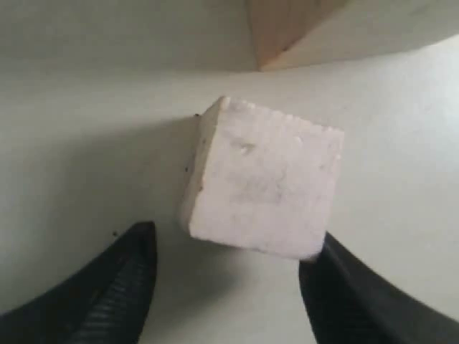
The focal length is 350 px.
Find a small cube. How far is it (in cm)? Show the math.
Pixel: (265, 168)
Edge pixels: (246, 248), (277, 111)
Size in the image = sqrt((277 - 246)**2 + (248 - 111)**2) = 140 px
Actual size ~ 3.9 cm
Distance from the camera = focal length * actual size / size in the image = 350 * 3.9 / 140 = 9.8 cm
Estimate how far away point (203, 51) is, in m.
0.133
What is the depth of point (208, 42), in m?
0.134
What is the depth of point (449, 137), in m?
0.158
